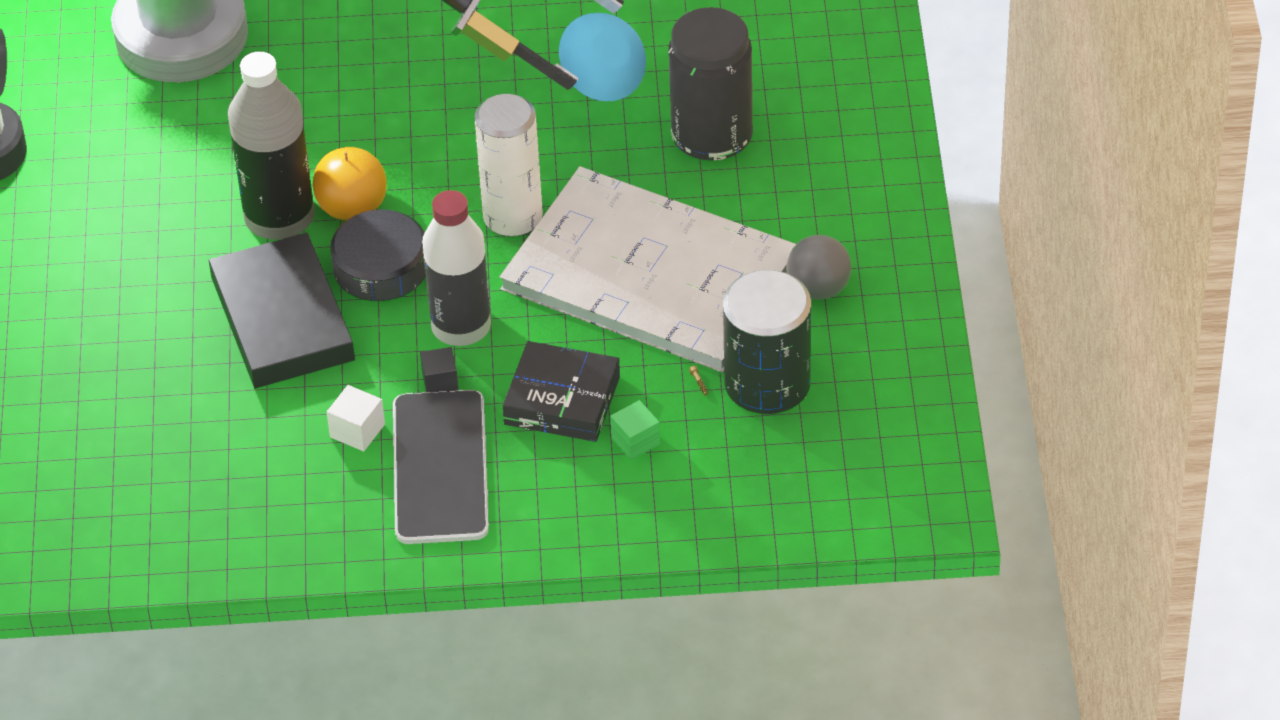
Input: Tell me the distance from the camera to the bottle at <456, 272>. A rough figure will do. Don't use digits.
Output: three hundred forty-four centimetres
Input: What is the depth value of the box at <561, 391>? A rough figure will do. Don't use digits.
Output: three hundred forty-three centimetres
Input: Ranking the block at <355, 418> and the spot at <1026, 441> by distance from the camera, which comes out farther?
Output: the spot at <1026, 441>
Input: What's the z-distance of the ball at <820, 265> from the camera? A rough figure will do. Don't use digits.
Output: three hundred forty-nine centimetres
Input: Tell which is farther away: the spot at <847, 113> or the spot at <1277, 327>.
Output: the spot at <1277, 327>
